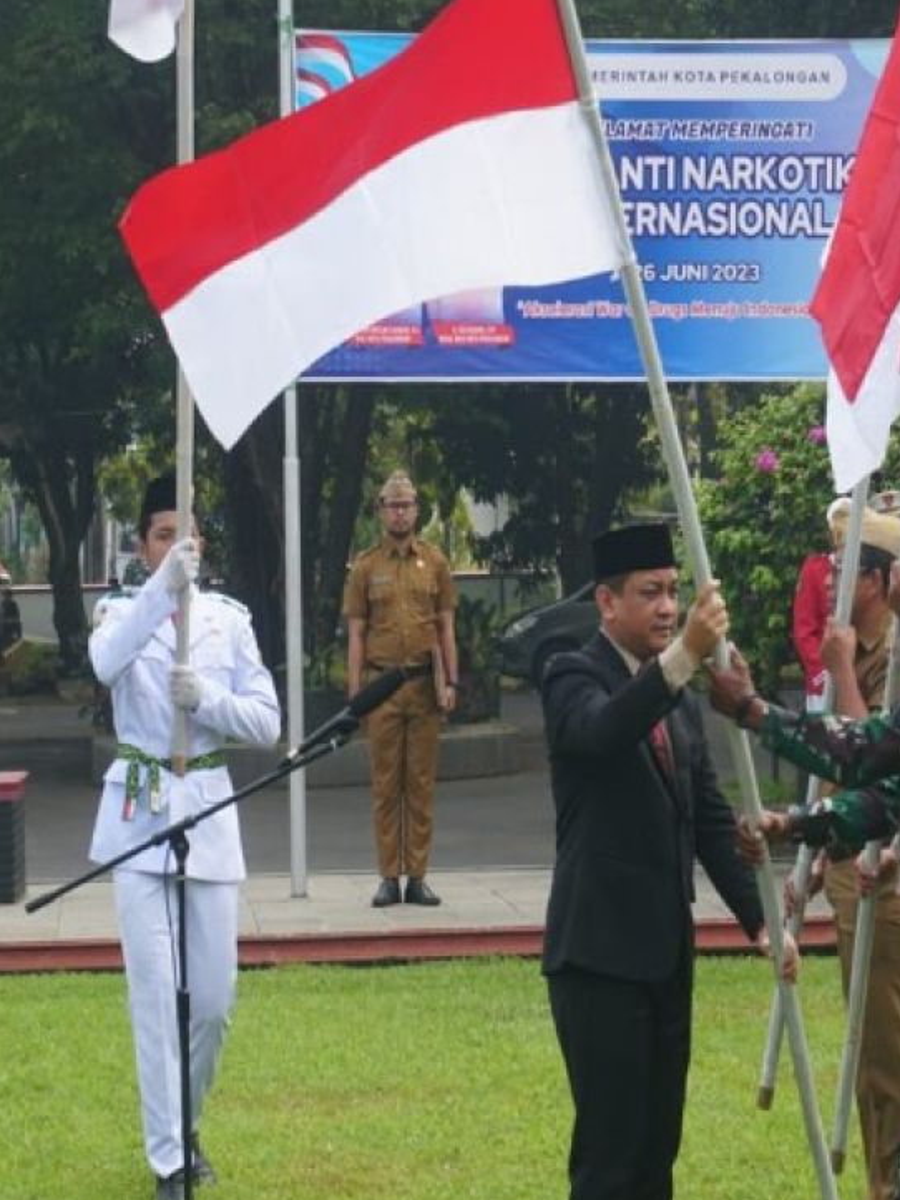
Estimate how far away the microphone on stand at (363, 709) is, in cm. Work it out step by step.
Edge pixels: (317, 754), (408, 666)
Real size ≈ 31.5 cm
Apparent size = √((408 - 317)² + (754 - 666)²) = 127 px
Focal length ≈ 2920 px
Depth = focal length · real size / apparent size = 2920 · 31.5 / 127 = 724.3 cm
